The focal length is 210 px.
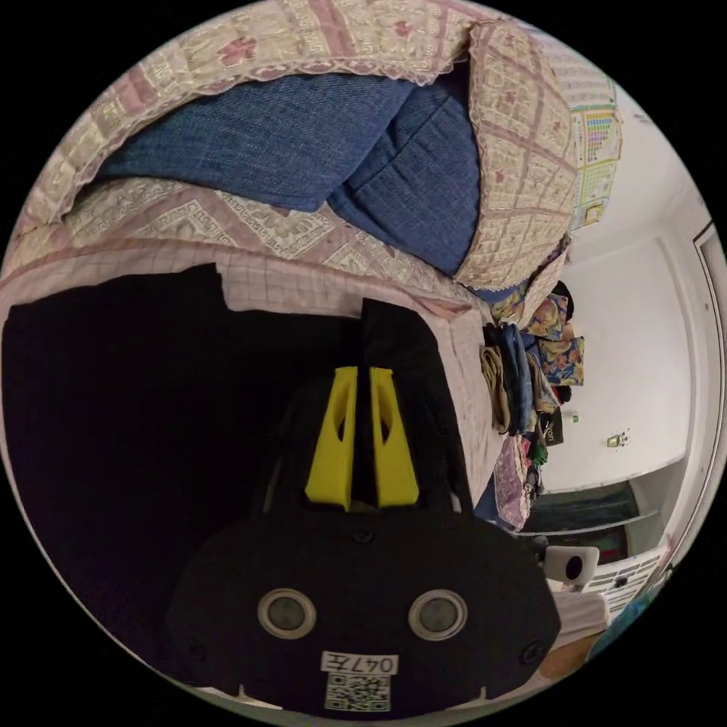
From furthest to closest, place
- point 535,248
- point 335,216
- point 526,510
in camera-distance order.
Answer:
point 526,510 → point 535,248 → point 335,216

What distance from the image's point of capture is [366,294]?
0.41 m

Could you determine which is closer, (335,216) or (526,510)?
(335,216)

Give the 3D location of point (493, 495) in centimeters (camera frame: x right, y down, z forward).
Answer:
(123.9, 122.2, 163.2)

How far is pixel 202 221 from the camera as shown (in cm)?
21.0

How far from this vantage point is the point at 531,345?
98.61 inches

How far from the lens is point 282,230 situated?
315 mm

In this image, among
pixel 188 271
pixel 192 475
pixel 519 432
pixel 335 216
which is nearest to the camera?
pixel 192 475

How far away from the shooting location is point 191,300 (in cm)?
16.3

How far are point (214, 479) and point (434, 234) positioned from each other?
2.163ft

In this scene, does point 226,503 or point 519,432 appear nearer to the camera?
point 226,503

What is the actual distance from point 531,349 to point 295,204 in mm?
3323

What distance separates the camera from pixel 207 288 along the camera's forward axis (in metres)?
0.18

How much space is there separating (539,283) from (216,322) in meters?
2.12

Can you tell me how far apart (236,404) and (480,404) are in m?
0.86

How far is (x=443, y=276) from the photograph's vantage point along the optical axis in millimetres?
827

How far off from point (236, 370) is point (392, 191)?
0.47 metres

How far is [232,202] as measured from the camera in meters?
0.25

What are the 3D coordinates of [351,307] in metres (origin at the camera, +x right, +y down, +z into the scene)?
(-0.026, -0.109, 0.370)

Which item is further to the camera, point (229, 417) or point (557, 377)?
point (557, 377)

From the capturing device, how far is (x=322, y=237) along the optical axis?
38.2cm

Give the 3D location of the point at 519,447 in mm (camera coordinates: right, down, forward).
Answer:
(1394, 712, 1563)

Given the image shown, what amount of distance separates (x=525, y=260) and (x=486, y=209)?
624 millimetres
